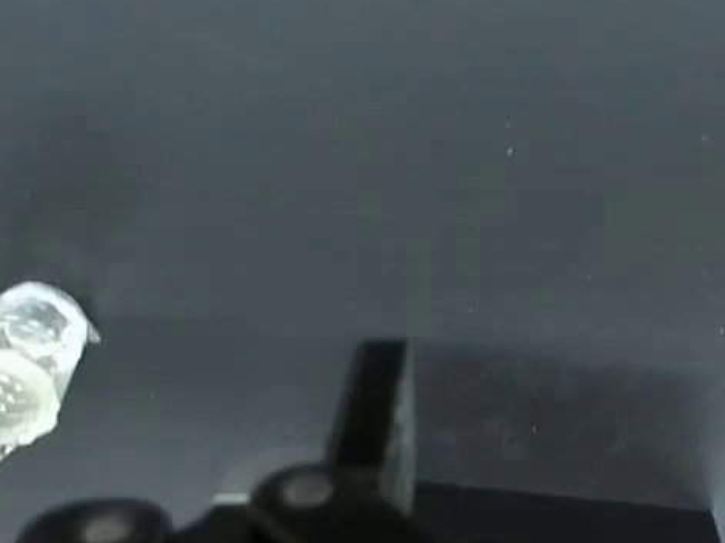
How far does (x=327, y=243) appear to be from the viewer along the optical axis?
59.0cm

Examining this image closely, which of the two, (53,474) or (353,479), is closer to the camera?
(353,479)

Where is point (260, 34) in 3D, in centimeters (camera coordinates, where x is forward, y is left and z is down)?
(53.6, 4.6, -11.1)

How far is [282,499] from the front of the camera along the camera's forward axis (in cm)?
11.6

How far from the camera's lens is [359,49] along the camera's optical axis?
0.54 meters

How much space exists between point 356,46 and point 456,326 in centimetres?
16.5

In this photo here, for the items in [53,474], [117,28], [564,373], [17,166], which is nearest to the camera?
[117,28]

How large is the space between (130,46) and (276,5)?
0.236 ft

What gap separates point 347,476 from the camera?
12.0 cm

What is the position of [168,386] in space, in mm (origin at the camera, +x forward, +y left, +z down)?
(643, 105, 64)

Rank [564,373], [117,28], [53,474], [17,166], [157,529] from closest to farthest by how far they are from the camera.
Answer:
1. [157,529]
2. [117,28]
3. [17,166]
4. [564,373]
5. [53,474]

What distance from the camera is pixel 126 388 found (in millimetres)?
645

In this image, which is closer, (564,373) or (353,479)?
(353,479)

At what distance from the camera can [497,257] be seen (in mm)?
588

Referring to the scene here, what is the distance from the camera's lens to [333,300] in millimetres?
607

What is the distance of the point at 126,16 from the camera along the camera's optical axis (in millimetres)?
537

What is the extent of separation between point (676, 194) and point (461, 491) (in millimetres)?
223

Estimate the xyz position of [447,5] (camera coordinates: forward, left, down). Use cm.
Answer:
(52.1, -4.0, -12.4)

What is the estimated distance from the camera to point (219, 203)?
0.58 m

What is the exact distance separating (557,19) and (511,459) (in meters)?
0.27

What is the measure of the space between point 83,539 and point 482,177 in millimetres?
470

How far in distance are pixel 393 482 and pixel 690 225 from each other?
46.7cm

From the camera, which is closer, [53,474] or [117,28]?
[117,28]
